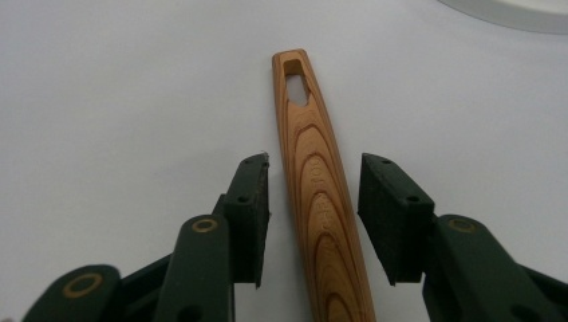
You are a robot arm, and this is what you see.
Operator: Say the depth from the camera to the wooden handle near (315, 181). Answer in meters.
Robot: 0.115
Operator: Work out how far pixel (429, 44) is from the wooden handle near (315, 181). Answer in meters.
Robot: 0.087
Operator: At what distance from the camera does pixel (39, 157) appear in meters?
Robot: 0.130
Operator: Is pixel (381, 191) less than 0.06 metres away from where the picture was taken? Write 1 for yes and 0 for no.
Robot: 0
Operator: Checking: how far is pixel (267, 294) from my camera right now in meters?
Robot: 0.116
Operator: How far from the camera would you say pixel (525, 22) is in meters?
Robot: 0.133
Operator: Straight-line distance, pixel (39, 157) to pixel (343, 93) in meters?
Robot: 0.141
